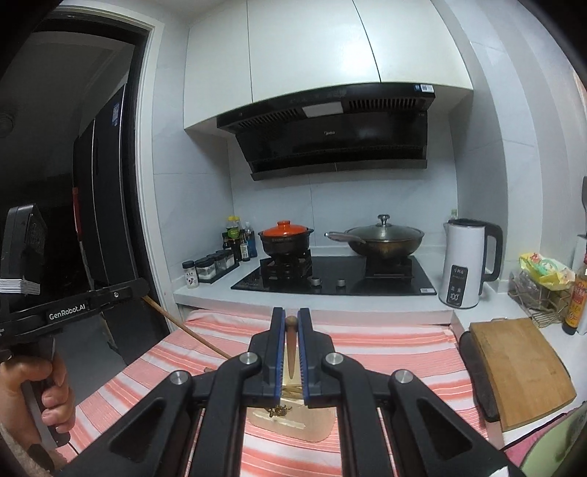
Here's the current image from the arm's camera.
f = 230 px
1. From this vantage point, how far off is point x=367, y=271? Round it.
Approx. 82 cm.
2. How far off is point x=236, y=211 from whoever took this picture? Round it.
Approx. 131 cm.
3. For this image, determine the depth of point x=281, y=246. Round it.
Approx. 91 cm.
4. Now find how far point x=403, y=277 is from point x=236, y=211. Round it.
Approx. 98 cm.
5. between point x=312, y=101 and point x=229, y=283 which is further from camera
Point x=229, y=283.
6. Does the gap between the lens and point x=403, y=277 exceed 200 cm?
Nope.
